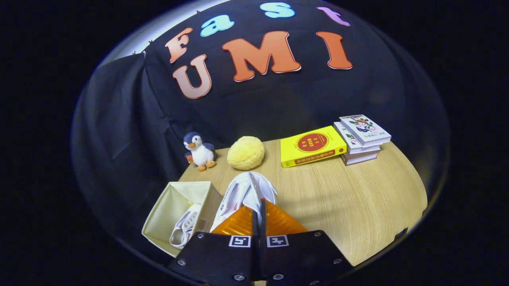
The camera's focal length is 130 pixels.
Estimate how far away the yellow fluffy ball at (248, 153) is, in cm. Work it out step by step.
Real span ≈ 14.2 cm
Endpoints: (230, 147), (263, 158)
Span in the image = √((263 - 230)² + (158 - 147)²) = 35 px
Depth = focal length × real span / span in the image = 130 × 14.2 / 35 = 52.7 cm
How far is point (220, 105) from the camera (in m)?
0.718
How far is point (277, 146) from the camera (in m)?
0.645
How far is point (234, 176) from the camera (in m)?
0.537
